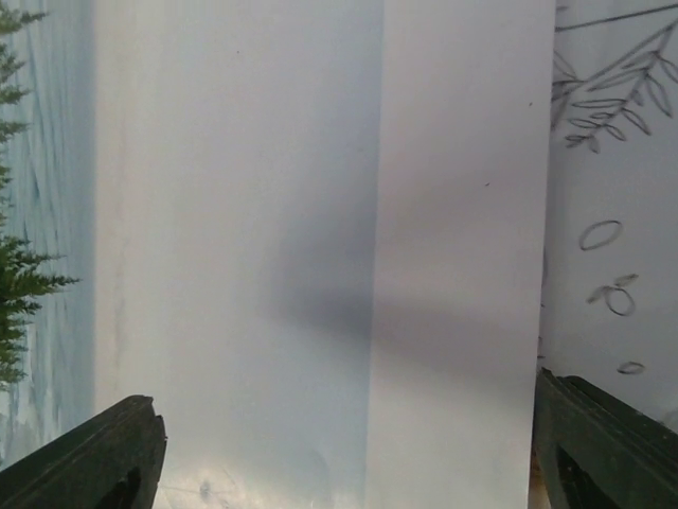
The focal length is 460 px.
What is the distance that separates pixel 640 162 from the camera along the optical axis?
8.4 cm

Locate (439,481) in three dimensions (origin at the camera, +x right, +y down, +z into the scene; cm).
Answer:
(2.3, 5.2, 10.3)

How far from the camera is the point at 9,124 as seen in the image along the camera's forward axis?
163mm

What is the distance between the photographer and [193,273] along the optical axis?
130 millimetres

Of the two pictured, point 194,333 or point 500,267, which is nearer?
point 500,267

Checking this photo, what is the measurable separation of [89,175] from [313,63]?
85mm

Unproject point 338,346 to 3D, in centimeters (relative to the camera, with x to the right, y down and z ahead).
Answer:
(0.0, 2.3, 11.2)

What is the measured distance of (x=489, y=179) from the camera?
0.314 feet

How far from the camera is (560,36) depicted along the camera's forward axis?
0.089 m

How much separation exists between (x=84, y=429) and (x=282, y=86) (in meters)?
0.087

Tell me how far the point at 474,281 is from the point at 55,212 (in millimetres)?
139

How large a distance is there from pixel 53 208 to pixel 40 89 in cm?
4.1

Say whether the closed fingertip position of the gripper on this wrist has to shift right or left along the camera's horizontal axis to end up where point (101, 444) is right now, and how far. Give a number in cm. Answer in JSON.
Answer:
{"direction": "left", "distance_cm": 4.0}

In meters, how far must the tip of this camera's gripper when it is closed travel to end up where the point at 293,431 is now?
0.029

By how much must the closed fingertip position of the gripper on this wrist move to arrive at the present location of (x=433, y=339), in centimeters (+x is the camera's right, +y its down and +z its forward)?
(1.9, -1.6, 0.7)

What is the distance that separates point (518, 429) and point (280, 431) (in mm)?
60

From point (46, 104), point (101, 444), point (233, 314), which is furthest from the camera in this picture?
point (46, 104)

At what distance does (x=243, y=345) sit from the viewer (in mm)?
124

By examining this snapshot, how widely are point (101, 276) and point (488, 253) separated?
11.9cm

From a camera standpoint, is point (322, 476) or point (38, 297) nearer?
point (322, 476)

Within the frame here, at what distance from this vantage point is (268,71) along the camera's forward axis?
0.117m

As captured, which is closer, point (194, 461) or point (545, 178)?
point (545, 178)

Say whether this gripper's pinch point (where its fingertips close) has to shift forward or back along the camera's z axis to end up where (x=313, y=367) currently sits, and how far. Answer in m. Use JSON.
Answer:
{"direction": "forward", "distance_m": 0.020}

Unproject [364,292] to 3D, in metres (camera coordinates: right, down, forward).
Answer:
(0.006, 0.009, 0.109)

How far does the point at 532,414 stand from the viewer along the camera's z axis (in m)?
0.094

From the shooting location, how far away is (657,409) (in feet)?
0.279

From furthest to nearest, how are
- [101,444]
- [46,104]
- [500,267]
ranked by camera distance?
1. [46,104]
2. [500,267]
3. [101,444]
